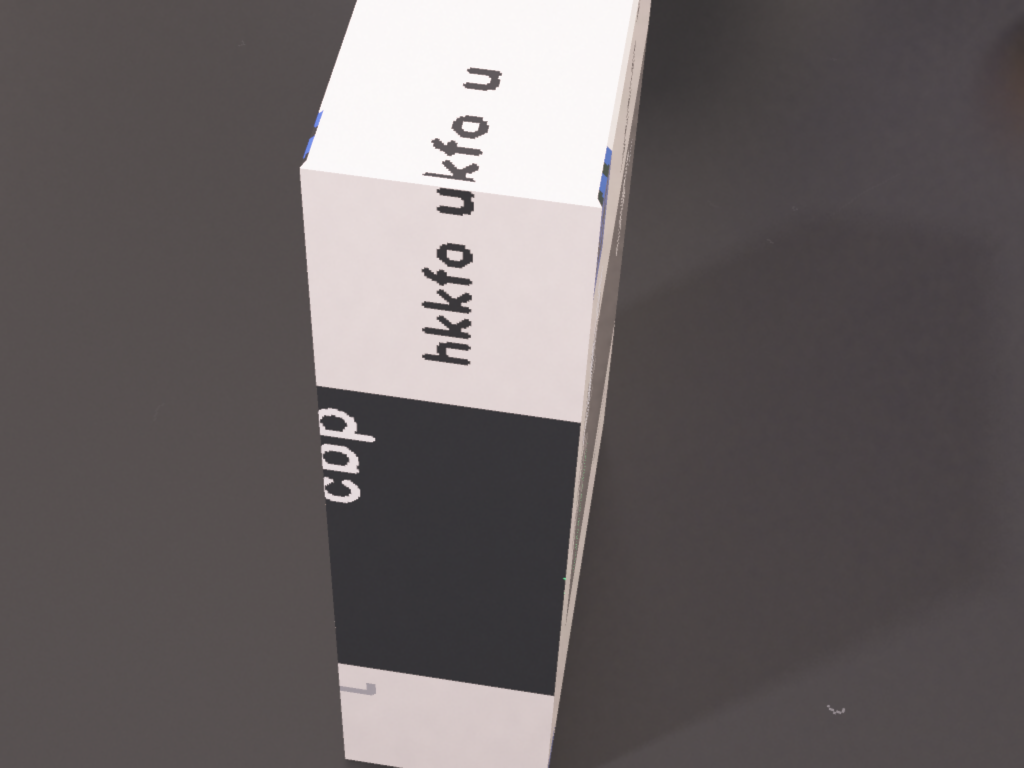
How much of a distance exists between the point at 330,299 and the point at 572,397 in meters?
0.038

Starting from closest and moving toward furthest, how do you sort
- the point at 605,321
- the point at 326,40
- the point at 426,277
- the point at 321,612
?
the point at 426,277
the point at 605,321
the point at 321,612
the point at 326,40

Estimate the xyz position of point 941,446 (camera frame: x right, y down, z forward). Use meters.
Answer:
(0.100, 0.015, 0.416)

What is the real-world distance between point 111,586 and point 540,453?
145 millimetres

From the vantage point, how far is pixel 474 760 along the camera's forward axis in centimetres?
35.0

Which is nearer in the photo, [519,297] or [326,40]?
[519,297]

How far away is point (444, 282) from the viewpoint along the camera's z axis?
249 mm

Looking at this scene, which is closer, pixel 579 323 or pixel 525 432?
pixel 579 323

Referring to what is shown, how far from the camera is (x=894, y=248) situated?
1.503 ft

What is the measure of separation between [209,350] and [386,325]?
17.9 cm

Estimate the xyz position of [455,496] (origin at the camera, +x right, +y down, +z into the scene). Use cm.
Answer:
(-0.9, 1.8, 28.6)

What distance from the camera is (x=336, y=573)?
308 mm

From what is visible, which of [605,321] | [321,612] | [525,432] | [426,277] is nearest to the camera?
[426,277]

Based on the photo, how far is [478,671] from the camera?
325 millimetres

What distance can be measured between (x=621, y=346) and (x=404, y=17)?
0.611 feet

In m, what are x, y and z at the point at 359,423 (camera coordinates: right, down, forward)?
(-0.023, 0.006, 0.276)

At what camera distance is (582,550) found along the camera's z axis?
1.268ft

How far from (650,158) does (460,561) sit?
0.669 ft

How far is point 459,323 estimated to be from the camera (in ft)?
0.838

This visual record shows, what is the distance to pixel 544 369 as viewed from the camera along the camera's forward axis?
0.260 m

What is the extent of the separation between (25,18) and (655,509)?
0.784ft

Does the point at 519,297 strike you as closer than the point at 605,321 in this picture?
Yes

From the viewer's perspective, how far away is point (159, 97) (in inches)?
19.17
